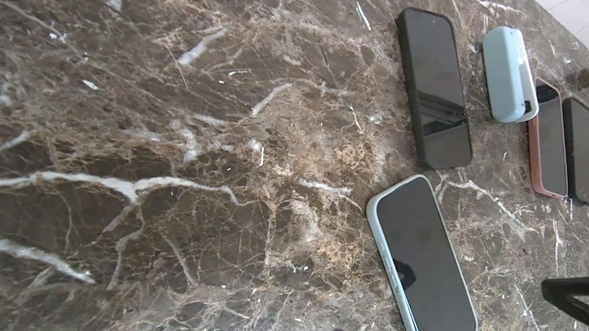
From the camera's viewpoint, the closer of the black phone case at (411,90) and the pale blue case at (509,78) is the black phone case.
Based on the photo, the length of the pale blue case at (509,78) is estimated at 108 mm.
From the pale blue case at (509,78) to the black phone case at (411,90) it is 146 mm.
